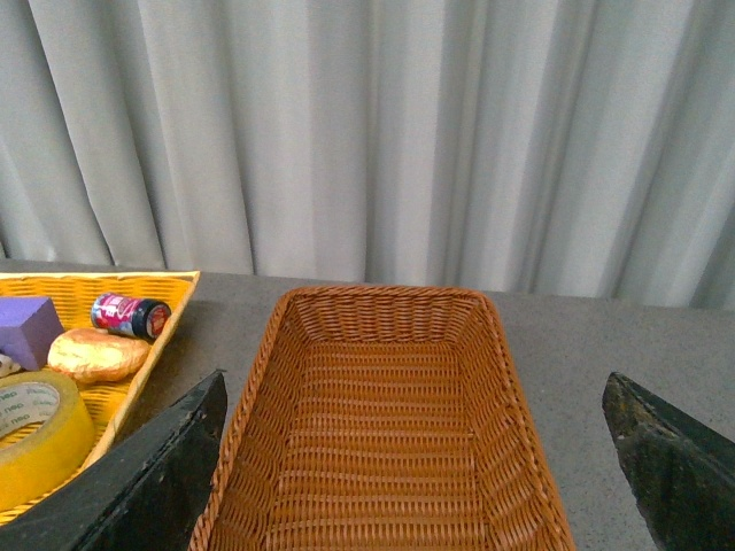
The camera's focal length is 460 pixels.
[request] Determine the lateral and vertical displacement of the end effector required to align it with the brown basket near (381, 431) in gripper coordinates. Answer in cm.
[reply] Move 0.4 cm to the right and 26.7 cm down.
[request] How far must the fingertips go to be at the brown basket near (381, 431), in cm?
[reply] Looks like 35.0 cm.
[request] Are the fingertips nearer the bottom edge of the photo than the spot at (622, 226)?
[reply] Yes.
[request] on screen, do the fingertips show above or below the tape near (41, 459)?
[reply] In the photo, the fingertips are above the tape near (41, 459).
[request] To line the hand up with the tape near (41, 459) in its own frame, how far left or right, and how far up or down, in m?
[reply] The sideways and vertical offset from the gripper's axis to the tape near (41, 459) is 0.267 m to the left and 0.233 m down.
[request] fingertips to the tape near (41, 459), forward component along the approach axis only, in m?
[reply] Something like 0.163 m.
